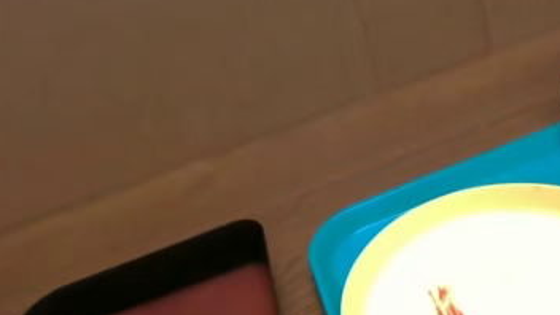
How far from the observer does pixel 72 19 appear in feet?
1.865

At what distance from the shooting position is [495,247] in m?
0.326

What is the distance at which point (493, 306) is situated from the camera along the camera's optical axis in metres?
0.288

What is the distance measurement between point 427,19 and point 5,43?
46.5 cm

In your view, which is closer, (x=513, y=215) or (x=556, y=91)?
(x=513, y=215)

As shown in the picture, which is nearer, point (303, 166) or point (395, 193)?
point (395, 193)

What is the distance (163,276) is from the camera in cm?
40.4

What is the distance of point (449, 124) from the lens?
1.649ft

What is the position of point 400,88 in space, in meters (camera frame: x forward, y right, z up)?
(0.618, 0.146, 0.084)

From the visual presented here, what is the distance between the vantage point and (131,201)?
1.975 ft

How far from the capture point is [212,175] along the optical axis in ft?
1.928

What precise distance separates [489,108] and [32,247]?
50.6cm

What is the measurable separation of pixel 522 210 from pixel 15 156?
1.792 ft

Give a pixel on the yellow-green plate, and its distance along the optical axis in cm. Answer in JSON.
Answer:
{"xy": [519, 298], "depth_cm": 28.6}

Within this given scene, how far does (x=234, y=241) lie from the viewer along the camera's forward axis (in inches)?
15.68

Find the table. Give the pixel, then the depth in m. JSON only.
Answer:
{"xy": [296, 164], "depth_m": 0.541}

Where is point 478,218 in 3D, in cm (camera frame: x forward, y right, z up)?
(34.9, 13.8, -4.3)

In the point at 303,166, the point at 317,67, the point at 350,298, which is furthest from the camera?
the point at 317,67

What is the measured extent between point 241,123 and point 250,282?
277 mm
